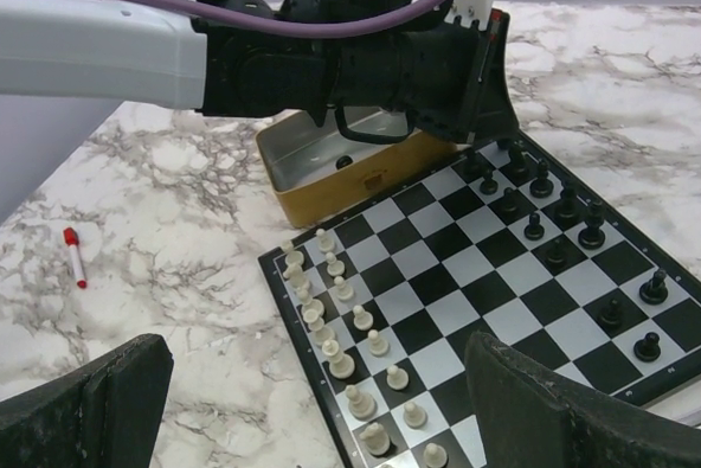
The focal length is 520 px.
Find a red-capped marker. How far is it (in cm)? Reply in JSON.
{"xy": [70, 235], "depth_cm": 62.8}
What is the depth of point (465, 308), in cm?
40.3
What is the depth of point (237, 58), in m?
0.307
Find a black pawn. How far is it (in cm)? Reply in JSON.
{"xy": [653, 288], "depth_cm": 35.0}
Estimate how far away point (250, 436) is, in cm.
41.5
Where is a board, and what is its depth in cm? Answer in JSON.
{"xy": [450, 276], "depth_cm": 42.4}
